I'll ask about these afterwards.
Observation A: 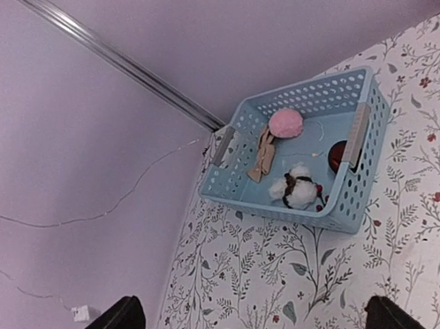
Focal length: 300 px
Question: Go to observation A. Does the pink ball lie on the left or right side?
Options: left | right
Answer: right

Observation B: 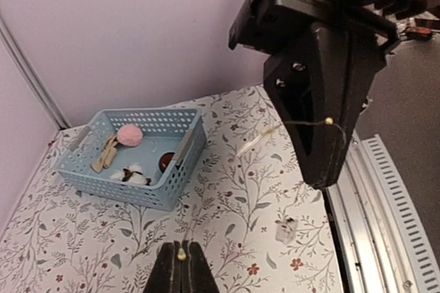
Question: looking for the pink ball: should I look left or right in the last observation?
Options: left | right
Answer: left

